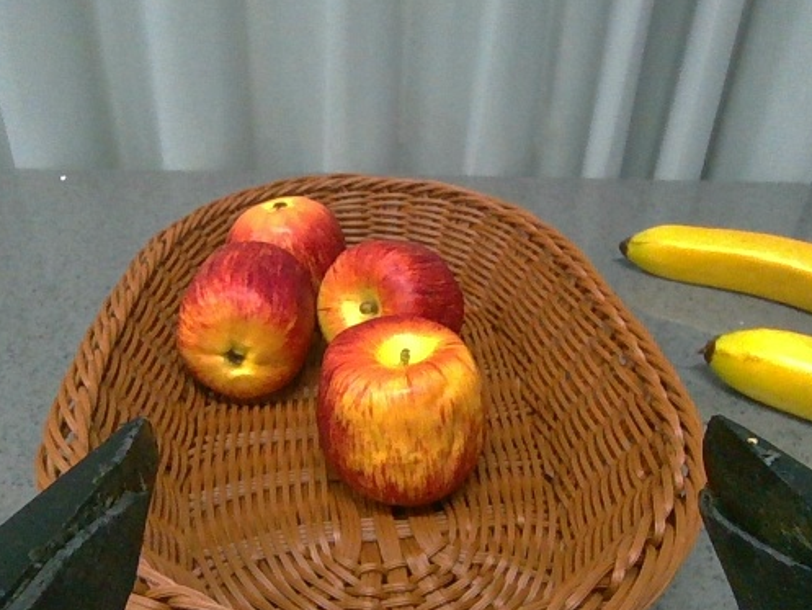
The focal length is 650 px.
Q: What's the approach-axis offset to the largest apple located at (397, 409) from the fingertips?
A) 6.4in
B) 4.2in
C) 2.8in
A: B
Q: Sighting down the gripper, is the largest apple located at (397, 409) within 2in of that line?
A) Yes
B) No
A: B
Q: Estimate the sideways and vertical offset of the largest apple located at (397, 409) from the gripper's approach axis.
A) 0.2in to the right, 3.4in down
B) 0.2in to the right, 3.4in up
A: A
